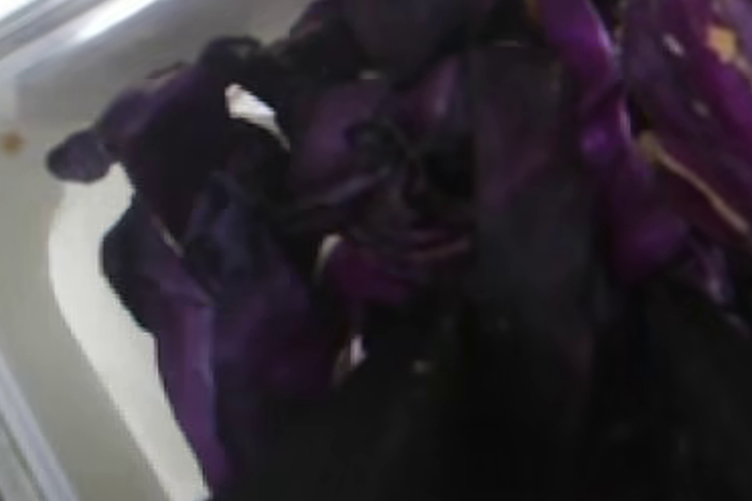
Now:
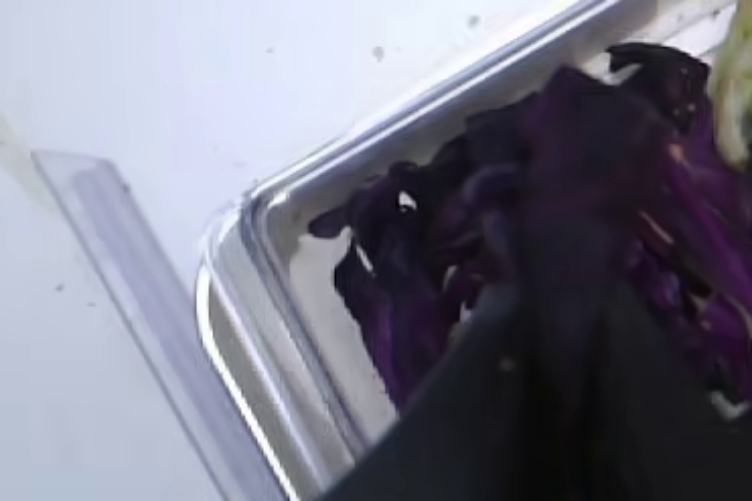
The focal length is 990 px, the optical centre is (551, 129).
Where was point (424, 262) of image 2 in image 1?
[279, 235]
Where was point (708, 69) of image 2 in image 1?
out of view
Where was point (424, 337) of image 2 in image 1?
[271, 371]
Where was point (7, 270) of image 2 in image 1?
out of view
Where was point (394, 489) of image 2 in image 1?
on the gripper
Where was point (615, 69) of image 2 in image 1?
out of view
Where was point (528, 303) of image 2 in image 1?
on the gripper
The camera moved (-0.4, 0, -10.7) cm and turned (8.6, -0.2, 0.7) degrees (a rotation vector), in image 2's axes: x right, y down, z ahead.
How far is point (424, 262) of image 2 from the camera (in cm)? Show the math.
In image 1: (279, 235)
Lens distortion: small
With the camera's turn undone = (279, 235) rotated by (-8.6, 0.2, -0.7) degrees = (277, 392)
Shift in x = 277 - 424 = -147 px
Pixels from centre = 277 - 551 = -274 px
Depth = (focal length * move right - pixels from centre * move ahead) / shift = (990 * (-0.4) - (-274) * (-10.7)) / (-147) = (-396 - 2931.8) / (-147) = -3327.8 / (-147) = 22.6 cm
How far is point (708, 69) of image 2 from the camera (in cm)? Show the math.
In image 1: out of view, so can't triangulate
Depth: about 23.8 cm
